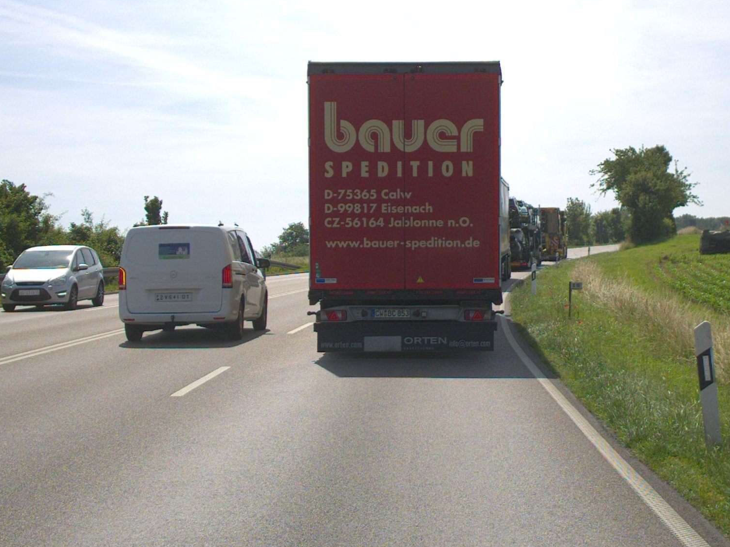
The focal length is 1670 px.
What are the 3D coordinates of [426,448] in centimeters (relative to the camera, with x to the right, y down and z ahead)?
(46, 132, 1263)

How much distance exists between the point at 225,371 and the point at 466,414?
217 inches

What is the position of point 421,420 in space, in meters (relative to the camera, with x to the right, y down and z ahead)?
(0.50, 1.27, 14.53)

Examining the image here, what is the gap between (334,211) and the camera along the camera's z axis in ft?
71.0

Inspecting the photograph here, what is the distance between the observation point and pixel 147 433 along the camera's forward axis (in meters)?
13.6

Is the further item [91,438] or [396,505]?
[91,438]

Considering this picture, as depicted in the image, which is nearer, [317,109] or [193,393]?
[193,393]

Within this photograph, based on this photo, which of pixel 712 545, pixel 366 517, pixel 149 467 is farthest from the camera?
pixel 149 467

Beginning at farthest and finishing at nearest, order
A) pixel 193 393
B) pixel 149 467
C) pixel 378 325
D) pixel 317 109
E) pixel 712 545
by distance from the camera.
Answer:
1. pixel 378 325
2. pixel 317 109
3. pixel 193 393
4. pixel 149 467
5. pixel 712 545

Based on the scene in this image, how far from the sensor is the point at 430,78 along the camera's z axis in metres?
21.6

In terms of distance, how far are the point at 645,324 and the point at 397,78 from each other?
997 cm

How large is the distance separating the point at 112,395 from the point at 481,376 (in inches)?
179

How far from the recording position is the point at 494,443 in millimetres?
12989

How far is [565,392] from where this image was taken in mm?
17351

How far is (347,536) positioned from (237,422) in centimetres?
562

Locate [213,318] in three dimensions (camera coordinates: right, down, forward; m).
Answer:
(-2.26, 0.66, 24.93)

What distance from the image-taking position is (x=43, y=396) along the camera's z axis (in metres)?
17.1

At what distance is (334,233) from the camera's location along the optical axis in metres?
21.7

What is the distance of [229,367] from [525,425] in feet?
24.8

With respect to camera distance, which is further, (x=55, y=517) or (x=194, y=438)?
(x=194, y=438)

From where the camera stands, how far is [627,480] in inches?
429

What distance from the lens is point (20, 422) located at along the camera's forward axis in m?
14.7

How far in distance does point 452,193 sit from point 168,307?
5.53 m
